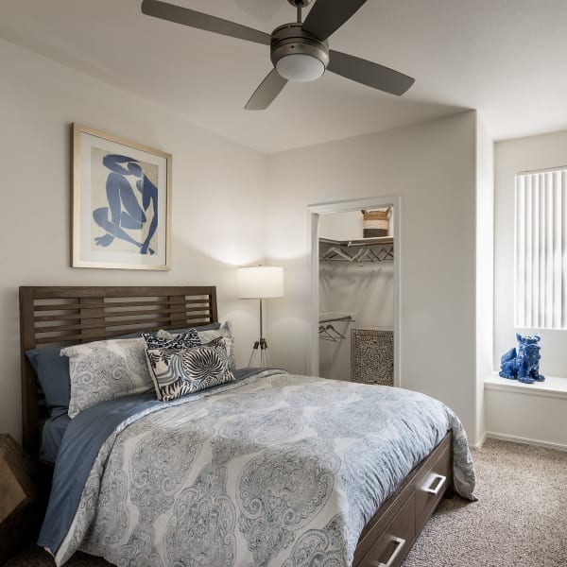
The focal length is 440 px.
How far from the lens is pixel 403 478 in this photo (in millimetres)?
1962

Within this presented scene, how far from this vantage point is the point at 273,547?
1514mm

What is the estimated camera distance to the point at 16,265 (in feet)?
8.36

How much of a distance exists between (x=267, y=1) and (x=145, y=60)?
949 mm

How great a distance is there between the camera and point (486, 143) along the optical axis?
3.84m

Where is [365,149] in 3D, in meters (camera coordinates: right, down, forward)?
(0.74, -1.21, 4.01)

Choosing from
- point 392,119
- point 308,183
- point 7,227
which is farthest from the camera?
point 308,183

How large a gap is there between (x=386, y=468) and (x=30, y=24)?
2.80 meters

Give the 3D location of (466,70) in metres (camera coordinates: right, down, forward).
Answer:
(1.15, -1.34, 2.79)

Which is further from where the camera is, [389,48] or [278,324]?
[278,324]

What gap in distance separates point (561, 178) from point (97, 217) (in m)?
3.92

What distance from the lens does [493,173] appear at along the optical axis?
4215 millimetres

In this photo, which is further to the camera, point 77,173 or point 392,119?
point 392,119

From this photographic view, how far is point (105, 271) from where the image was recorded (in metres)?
3.04

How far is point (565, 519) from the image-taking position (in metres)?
2.48

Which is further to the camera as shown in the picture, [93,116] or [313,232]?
[313,232]

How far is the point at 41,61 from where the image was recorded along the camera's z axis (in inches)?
105

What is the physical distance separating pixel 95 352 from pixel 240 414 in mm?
906

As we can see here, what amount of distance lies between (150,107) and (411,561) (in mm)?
3352

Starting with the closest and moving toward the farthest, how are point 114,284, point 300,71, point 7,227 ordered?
point 300,71, point 7,227, point 114,284

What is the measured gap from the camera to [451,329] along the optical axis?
3559 mm

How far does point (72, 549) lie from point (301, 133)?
342cm

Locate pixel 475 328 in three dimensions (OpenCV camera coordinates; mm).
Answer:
(1504, 351, 3459)
